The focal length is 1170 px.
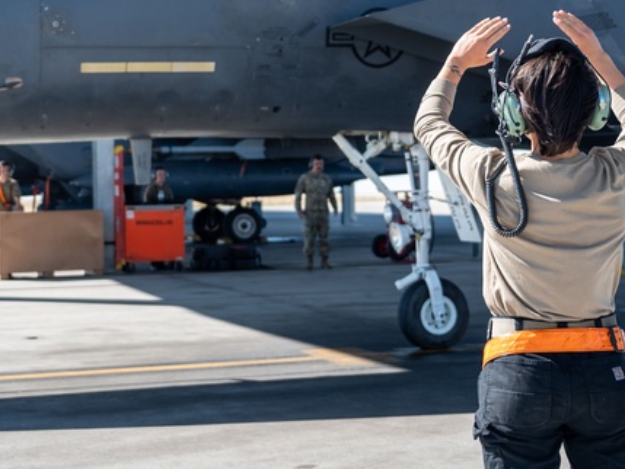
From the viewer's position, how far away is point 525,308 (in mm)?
2634

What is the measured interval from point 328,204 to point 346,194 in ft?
45.1

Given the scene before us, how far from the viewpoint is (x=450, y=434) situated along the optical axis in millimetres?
5339

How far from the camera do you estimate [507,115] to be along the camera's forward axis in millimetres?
2785

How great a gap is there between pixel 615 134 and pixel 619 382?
5.38m

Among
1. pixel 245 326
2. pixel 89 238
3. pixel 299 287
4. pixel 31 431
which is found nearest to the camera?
pixel 31 431

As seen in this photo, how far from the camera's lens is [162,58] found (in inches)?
255

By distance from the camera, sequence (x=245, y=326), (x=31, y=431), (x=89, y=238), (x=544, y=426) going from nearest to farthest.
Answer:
1. (x=544, y=426)
2. (x=31, y=431)
3. (x=245, y=326)
4. (x=89, y=238)

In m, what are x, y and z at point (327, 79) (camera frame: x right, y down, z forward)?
(0.09, -0.93, 6.96)

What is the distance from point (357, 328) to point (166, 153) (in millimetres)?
11712

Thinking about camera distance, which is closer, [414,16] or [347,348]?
[414,16]

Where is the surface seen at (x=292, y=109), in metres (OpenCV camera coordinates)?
(-0.12, -0.75, 7.02)

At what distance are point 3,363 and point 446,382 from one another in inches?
127

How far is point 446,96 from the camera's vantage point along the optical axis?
2.96m

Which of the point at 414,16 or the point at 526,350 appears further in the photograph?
the point at 414,16

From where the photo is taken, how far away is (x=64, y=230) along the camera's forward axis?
16577 mm

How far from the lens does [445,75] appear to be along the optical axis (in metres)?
2.92

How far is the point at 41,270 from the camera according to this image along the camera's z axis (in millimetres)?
16513

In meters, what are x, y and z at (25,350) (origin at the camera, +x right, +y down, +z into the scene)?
(-2.15, 0.86, 8.87)

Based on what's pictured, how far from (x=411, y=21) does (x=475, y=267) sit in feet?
32.4

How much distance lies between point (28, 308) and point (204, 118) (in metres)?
6.07

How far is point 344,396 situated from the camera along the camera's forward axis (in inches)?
252

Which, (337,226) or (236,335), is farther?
(337,226)
